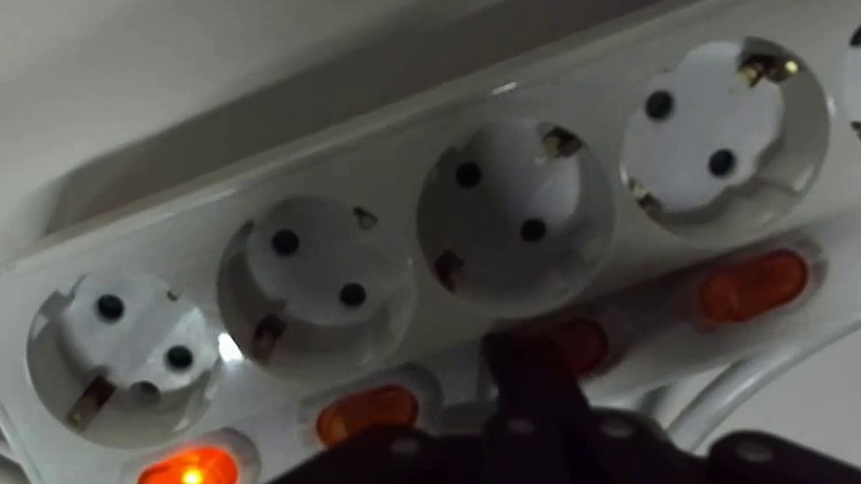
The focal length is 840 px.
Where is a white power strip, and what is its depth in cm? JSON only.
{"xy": [735, 131], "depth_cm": 17.4}
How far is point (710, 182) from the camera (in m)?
0.178
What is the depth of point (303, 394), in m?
0.174
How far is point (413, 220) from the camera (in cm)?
16.5
